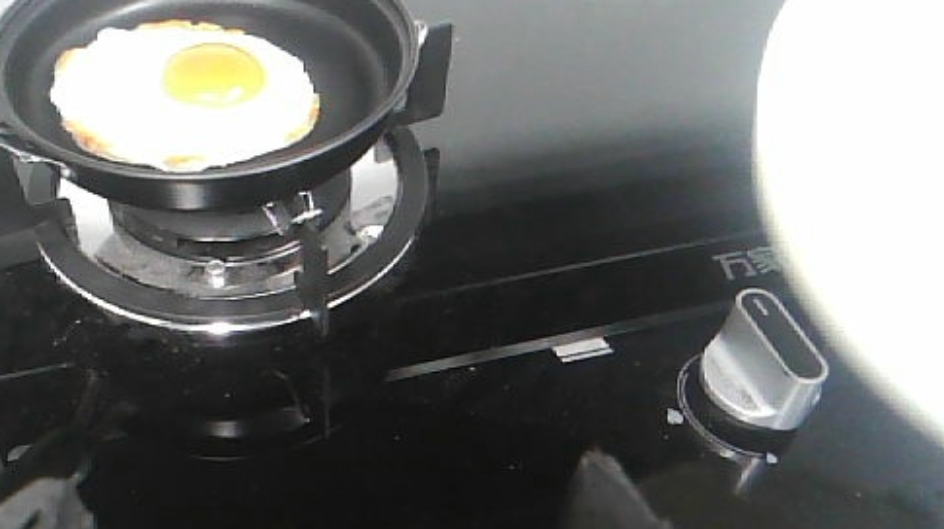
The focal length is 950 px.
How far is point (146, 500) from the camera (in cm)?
33.2
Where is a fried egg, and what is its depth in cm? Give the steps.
Position in the image: (176, 94)
Edges: (51, 95), (316, 95)
Span in the image = 316 - 51 = 265 px
Actual span ~ 10.2 cm
Distance from the camera = focal length * actual span / span in the image = 950 * 10.2 / 265 = 36.6 cm
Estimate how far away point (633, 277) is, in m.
0.403
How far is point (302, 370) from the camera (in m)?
0.371
